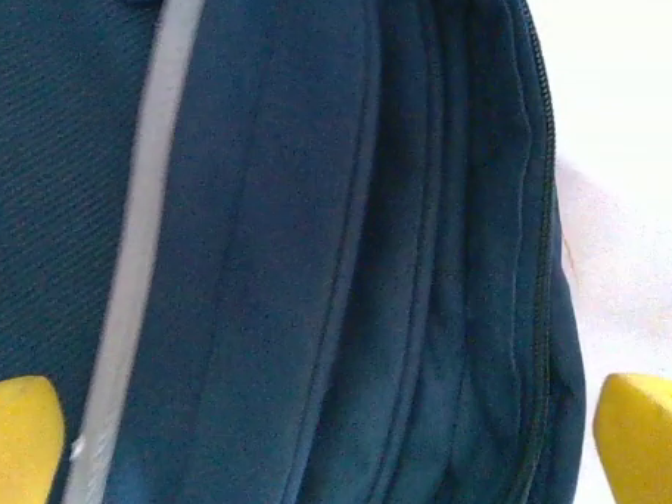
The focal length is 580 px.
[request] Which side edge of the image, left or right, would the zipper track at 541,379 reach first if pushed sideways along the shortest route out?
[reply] right
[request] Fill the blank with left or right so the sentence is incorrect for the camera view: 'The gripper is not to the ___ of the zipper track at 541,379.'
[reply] left
